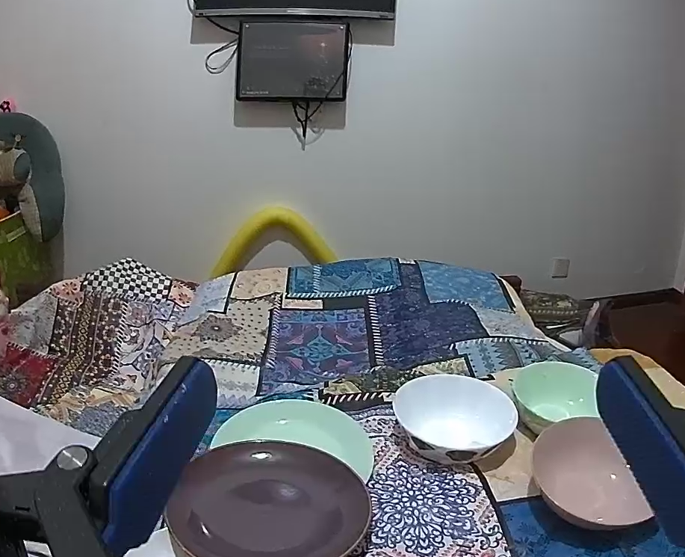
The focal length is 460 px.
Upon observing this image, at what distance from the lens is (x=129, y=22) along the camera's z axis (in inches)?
55.53

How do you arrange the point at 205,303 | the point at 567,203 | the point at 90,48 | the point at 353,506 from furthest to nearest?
1. the point at 567,203
2. the point at 90,48
3. the point at 205,303
4. the point at 353,506

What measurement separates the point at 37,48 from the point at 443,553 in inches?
80.12

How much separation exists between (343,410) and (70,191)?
1.593 m

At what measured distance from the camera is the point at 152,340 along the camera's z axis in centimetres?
98.5

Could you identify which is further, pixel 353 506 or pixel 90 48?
pixel 90 48

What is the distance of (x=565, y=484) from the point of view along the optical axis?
16.52 inches

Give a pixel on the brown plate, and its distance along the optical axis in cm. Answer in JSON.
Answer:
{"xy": [267, 510], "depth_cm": 41.0}

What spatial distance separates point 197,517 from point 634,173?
225.0 cm

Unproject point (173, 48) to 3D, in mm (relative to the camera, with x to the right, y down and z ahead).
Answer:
(-655, -820, 1472)

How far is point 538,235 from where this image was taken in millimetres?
1904

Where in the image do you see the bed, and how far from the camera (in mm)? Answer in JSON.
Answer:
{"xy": [378, 330], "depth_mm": 909}

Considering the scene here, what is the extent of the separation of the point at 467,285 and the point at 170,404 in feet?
3.168

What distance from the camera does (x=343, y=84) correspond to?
5.030ft

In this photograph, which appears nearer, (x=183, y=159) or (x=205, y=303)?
(x=205, y=303)

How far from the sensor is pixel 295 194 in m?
1.723

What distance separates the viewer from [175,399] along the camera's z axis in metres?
0.099

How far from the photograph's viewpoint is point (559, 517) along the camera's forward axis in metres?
0.378

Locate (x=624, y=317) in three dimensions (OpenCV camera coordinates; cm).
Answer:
(145.0, 23.6, 206.1)
